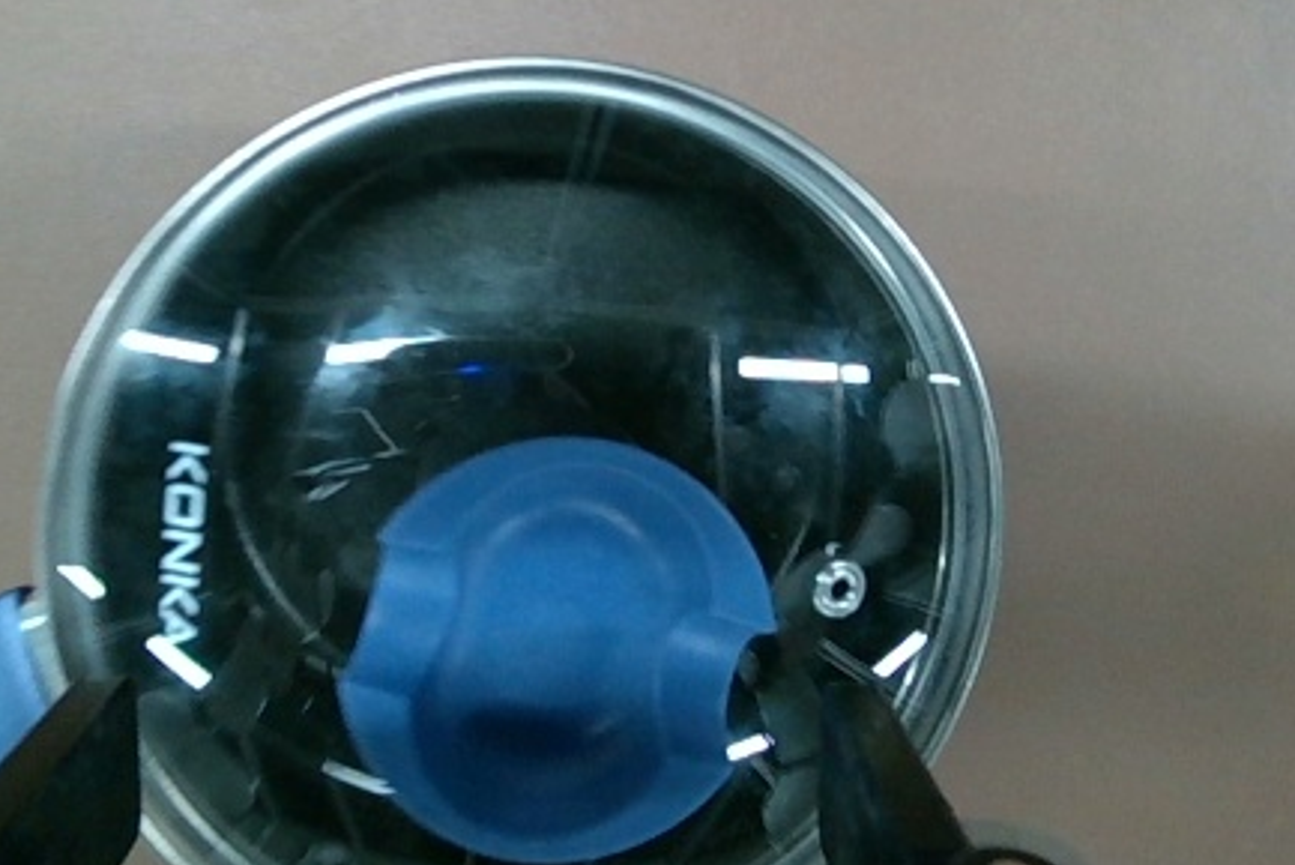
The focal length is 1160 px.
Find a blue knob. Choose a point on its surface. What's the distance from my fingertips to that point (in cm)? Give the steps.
Where the fingertips would meet: at (483, 706), depth ≈ 16.4 cm
Blue knob: at (563, 650), depth ≈ 15.9 cm
Forward = object depth − fingertip depth = 15.9 − 16.4 = -0.5 cm
Right of the fingertips ≈ 1.1 cm
Down from the fingertips ≈ -1.0 cm
Total distance = √(forward² + right² + down²) = √((-0.5)² + 1.1² + (-1.0)²) = 1.6 cm
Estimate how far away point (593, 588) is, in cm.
16.0
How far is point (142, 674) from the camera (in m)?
0.20
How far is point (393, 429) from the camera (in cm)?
19.4
